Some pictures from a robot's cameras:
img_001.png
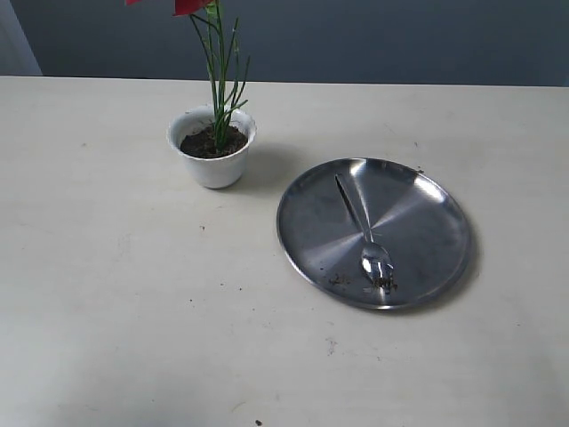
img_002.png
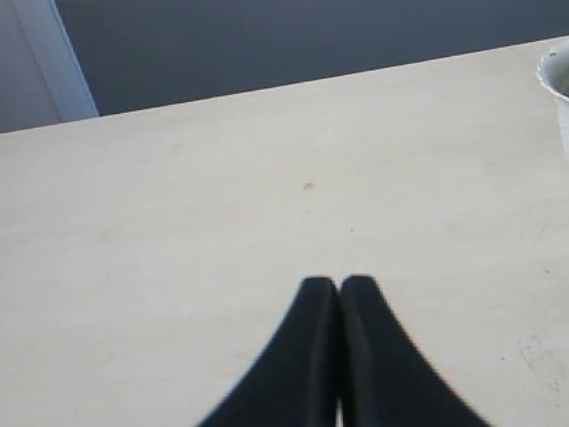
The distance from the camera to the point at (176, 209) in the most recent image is 560 mm.
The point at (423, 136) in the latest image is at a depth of 577 mm.
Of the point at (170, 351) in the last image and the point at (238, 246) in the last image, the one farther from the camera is the point at (238, 246) in the last image.
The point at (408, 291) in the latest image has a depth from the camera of 421 mm.
